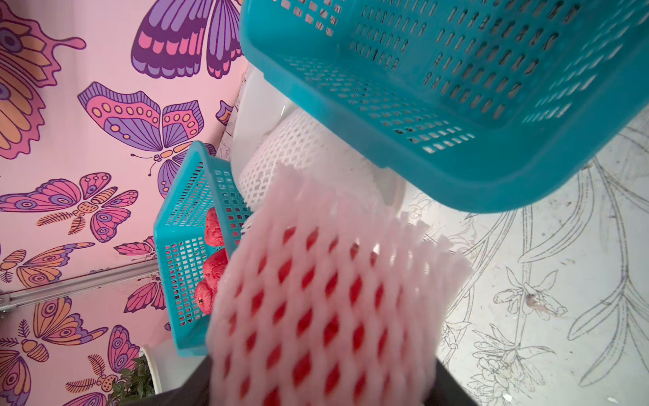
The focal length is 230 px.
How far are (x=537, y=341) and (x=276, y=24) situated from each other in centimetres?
33.2

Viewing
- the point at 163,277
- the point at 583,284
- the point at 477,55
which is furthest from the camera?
the point at 163,277

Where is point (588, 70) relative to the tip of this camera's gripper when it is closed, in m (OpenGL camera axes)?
(0.119, 0.103, -0.005)

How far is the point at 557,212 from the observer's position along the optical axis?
6.21 inches

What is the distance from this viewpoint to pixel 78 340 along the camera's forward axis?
59.2 cm

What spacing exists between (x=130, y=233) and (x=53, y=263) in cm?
16.5

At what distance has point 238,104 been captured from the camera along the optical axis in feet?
1.407

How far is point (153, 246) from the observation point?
28.45 inches

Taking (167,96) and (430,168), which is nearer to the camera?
(430,168)

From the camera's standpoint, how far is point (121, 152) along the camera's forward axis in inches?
17.11

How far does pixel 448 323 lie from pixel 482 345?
27 mm

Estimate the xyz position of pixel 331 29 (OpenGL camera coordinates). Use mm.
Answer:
(14, 172, -248)

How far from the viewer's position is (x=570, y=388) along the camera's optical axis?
6.30 inches

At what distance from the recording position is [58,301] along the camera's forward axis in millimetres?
611

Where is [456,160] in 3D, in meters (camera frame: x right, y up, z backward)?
(0.074, 0.019, -0.123)

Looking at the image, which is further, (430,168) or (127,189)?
(127,189)

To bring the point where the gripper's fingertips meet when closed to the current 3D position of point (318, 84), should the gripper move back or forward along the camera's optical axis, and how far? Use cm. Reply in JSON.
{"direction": "forward", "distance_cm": 7.7}

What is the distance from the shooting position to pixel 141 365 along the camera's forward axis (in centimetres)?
48.8

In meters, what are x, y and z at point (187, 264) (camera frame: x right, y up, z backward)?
(-0.306, -0.141, -0.528)

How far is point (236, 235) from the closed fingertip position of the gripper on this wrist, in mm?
213

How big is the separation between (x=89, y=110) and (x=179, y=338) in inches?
16.26

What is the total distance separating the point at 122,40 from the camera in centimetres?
31.3

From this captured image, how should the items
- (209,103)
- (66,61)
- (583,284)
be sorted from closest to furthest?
(583,284) → (66,61) → (209,103)

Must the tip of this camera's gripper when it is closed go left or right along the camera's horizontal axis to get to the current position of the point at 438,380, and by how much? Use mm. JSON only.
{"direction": "right", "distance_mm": 31}

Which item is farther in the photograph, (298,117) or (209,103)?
(209,103)

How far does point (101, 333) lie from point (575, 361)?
0.933 m

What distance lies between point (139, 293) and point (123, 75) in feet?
2.110
